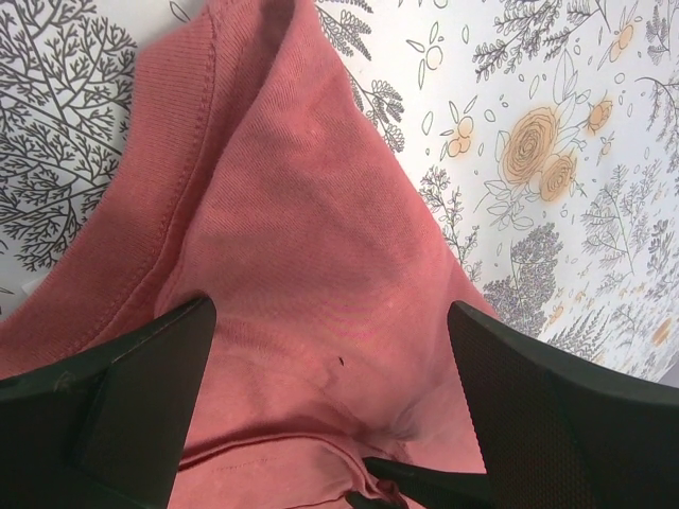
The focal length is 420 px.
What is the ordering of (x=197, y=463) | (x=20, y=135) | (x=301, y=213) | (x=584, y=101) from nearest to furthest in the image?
(x=20, y=135), (x=301, y=213), (x=197, y=463), (x=584, y=101)

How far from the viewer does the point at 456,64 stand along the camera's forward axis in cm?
15.9

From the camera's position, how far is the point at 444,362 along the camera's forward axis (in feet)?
0.796

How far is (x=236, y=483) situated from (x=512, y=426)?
14.9 cm

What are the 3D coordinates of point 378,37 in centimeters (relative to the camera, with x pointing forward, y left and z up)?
(13.8, -1.6, 7.3)

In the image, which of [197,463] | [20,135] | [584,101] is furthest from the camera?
[584,101]

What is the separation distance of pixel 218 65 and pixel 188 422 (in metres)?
0.105

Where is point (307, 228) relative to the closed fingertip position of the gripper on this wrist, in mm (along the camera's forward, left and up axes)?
(1, 7, 29)

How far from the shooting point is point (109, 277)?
5.04 inches

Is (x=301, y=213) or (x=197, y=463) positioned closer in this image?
(x=301, y=213)

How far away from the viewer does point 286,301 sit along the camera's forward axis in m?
0.163

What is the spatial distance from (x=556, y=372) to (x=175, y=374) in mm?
95

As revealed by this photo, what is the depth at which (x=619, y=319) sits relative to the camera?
0.423m

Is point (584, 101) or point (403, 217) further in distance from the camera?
point (584, 101)

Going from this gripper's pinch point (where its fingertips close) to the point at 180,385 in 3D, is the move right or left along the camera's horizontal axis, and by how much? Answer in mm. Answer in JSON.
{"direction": "left", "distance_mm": 42}

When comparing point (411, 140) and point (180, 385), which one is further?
point (411, 140)

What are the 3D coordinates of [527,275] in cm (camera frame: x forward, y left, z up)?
(27.2, -12.9, -1.1)

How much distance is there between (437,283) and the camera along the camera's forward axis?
19.6 centimetres

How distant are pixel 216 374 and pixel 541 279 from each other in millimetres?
227

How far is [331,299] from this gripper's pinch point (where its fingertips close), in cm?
2.2

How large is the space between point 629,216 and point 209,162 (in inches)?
12.69

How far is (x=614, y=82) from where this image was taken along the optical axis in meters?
0.218

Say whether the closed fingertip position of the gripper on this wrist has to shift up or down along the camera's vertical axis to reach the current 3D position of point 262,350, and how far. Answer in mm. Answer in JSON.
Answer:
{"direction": "down", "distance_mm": 20}

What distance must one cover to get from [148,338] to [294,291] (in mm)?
67

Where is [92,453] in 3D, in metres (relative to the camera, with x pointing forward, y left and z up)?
(0.077, 0.045, -0.036)

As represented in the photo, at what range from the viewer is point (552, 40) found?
0.180m

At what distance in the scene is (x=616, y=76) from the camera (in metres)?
0.217
